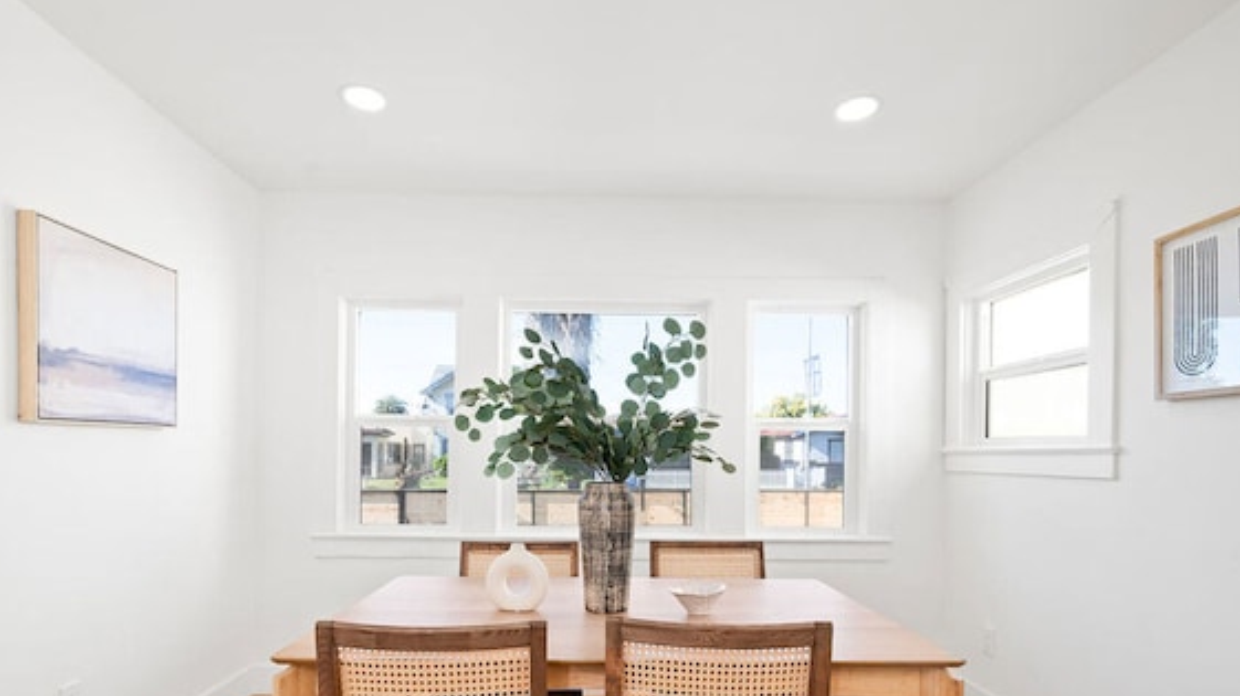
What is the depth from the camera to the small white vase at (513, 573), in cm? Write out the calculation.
Opposite edges: (517, 542), (517, 613)
Physical span across the view ≈ 19.3 cm
Span in pixels = 613 - 542 = 71 px
Focal length ≈ 740 px
Distance = focal length × physical span / span in pixels = 740 × 19.3 / 71 = 201.2 cm
